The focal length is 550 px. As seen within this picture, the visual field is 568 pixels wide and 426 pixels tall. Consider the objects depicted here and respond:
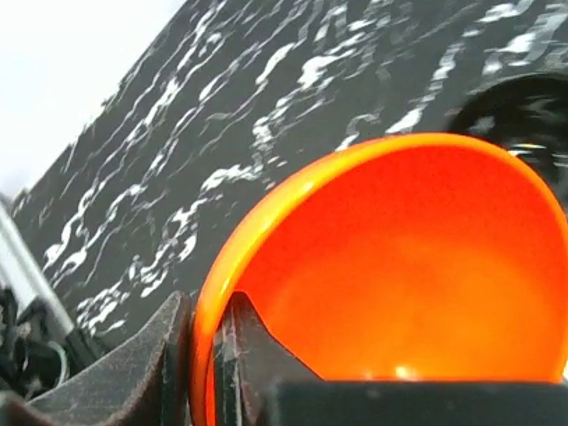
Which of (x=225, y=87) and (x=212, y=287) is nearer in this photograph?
(x=212, y=287)

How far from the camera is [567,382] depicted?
13.83 inches

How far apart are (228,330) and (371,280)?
0.09m

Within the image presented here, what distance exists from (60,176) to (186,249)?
0.25 metres

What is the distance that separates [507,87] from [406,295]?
0.26 meters

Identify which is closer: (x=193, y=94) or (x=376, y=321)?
(x=376, y=321)

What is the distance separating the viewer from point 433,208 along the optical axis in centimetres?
17.1

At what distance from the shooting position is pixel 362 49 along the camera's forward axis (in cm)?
54.8

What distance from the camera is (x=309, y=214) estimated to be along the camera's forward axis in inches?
6.49

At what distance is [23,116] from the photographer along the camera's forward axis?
69.6cm

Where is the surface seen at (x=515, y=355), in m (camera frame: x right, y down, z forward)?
(0.077, 0.048, 0.187)

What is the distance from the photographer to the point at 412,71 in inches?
20.06

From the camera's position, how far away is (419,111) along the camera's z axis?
0.49 meters

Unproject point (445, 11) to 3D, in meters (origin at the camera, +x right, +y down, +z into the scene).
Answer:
(0.147, -0.183, 0.524)

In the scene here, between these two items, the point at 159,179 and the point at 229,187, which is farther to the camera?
the point at 159,179

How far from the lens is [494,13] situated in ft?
1.64

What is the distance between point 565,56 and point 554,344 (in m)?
0.34

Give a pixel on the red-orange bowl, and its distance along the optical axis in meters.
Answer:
[402, 268], 0.190 meters
